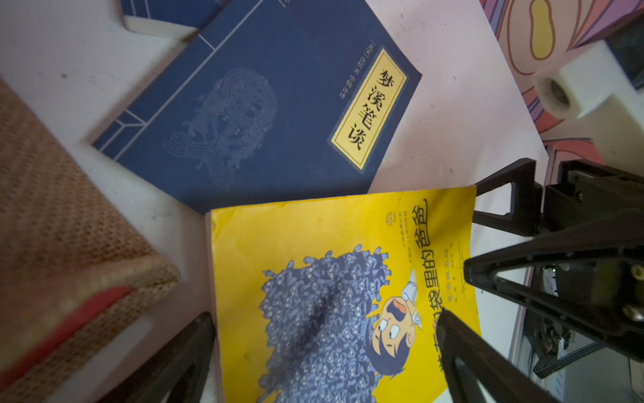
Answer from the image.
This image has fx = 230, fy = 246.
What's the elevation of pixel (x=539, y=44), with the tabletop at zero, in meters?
Its height is 0.036 metres.

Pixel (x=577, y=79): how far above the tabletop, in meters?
Its height is 0.105 metres.

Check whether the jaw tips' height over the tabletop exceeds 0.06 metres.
No.

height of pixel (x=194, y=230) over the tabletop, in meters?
It's 0.000 metres up.

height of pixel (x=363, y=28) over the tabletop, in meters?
It's 0.019 metres up.

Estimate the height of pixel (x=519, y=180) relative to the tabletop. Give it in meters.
Its height is 0.050 metres.

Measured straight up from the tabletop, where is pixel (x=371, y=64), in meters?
Its height is 0.017 metres.

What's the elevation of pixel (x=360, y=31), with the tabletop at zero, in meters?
It's 0.018 metres up.

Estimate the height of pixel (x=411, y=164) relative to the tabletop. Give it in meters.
Its height is 0.000 metres.

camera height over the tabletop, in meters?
It's 0.125 metres up.

